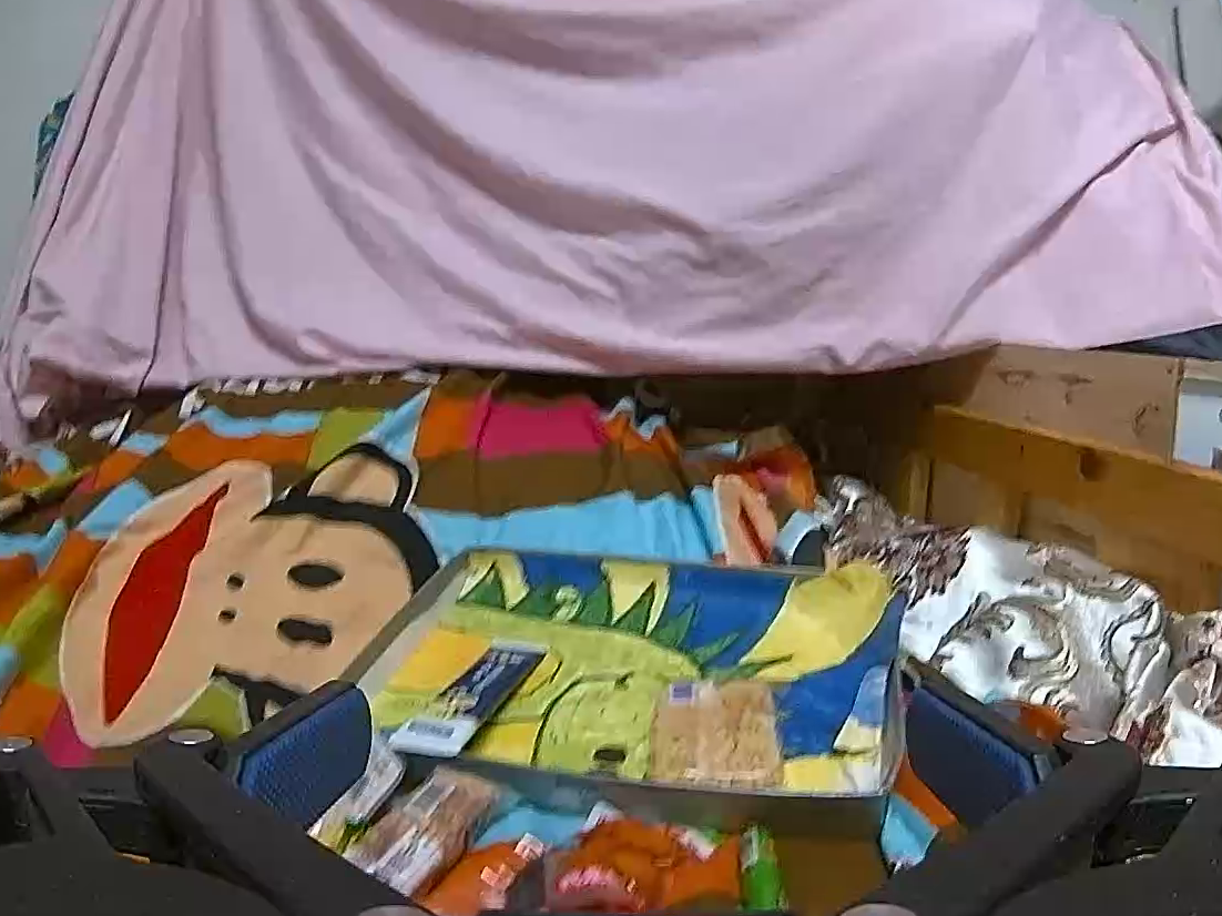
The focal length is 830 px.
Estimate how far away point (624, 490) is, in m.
0.745
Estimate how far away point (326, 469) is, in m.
0.705
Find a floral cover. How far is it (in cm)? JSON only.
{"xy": [1073, 623], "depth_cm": 47.1}
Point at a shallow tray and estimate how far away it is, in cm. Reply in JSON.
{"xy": [508, 568], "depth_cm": 68.7}
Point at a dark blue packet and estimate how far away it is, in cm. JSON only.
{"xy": [482, 681], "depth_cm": 54.0}
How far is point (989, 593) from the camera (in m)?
0.522
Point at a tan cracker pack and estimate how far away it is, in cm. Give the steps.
Position in the image: (719, 731)
Edge pixels: (649, 735), (778, 735)
Size in the image = 778 - 649 = 129 px
Actual size ≈ 7.7 cm
Depth = focal length · actual size / size in the image = 830 · 7.7 / 129 = 49.5 cm
